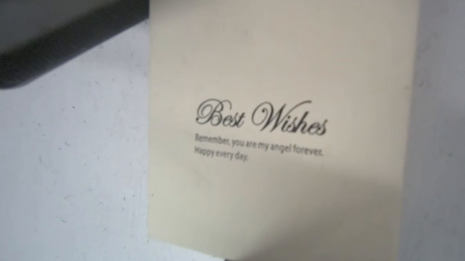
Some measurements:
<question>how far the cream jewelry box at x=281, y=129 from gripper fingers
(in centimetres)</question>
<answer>5.2 centimetres</answer>
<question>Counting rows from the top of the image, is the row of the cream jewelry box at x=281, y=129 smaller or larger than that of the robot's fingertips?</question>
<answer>smaller</answer>
